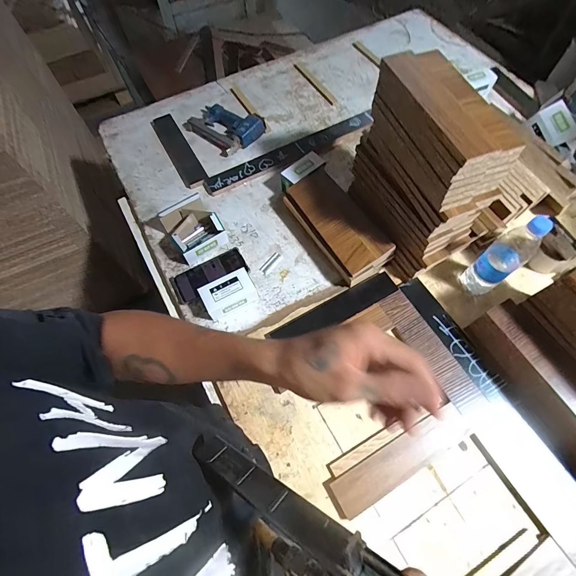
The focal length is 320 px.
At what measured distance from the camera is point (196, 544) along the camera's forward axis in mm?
241

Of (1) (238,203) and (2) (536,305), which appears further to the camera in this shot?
(1) (238,203)

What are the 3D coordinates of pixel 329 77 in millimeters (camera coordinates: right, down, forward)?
(140, -713, 1085)

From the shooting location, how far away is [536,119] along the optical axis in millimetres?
869

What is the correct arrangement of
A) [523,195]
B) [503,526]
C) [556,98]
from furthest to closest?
[556,98] → [523,195] → [503,526]

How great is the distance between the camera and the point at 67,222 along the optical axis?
1.020m

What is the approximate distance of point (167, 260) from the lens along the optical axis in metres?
0.762

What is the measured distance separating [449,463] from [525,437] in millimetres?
150

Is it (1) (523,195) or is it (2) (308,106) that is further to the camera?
(2) (308,106)

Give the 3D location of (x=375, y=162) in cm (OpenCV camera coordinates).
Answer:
(19.3, -27.8, 71.2)

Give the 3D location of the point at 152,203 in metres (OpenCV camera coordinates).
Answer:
(-0.357, -0.223, 0.845)

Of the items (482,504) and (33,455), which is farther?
(482,504)

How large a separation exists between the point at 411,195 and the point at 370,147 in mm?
158

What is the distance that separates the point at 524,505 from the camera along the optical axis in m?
0.543

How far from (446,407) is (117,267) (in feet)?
4.242

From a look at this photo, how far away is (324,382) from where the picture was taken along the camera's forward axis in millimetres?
238

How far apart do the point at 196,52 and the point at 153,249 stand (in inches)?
89.08

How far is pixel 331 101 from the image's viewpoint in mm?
1005

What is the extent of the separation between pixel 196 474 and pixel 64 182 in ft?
4.072

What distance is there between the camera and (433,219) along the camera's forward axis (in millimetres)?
586

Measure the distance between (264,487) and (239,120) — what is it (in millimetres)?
934

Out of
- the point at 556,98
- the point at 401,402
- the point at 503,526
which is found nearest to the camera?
the point at 401,402

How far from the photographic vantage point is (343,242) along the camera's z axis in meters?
0.692
